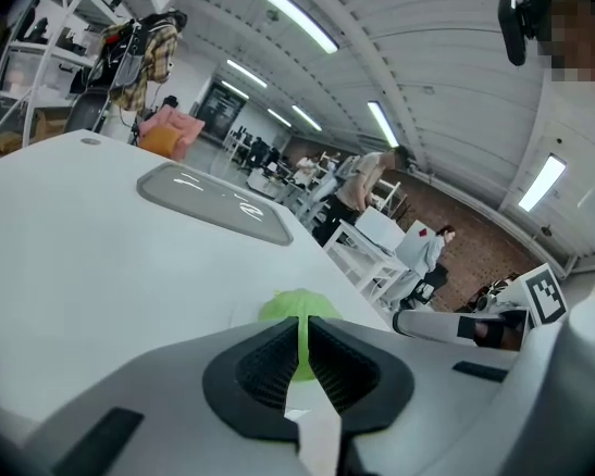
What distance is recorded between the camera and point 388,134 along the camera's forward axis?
8.323 ft

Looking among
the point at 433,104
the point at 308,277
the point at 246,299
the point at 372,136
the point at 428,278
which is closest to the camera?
the point at 246,299

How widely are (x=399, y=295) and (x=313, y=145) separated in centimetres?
528.7

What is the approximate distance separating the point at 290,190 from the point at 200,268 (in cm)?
361.5

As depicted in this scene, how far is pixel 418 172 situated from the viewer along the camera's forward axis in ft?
10.156

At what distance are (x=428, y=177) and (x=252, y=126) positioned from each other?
554.8cm

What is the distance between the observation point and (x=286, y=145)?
5.652 meters

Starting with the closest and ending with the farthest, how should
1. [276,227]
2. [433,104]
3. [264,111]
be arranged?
[276,227]
[433,104]
[264,111]

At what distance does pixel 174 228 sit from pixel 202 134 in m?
6.787

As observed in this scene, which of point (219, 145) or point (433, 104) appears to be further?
point (219, 145)

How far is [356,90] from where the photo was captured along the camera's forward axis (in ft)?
7.985

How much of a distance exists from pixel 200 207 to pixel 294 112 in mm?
6227

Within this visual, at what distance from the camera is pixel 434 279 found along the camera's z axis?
2.559 meters

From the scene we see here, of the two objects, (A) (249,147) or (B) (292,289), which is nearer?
(B) (292,289)

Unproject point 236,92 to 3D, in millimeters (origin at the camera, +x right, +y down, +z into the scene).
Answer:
(-2173, -5005, 4410)

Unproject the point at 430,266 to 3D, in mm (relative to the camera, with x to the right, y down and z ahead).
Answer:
(1908, 428, 1955)

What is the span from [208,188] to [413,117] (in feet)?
11.337

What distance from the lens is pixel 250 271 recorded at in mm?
259

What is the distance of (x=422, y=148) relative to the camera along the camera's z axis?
266.8 centimetres

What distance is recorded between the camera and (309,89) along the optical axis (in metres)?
3.314

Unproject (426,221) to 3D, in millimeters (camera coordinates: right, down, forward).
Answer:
(2869, -368, 3051)

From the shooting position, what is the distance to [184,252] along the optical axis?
206 mm

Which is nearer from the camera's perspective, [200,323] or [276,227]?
[200,323]
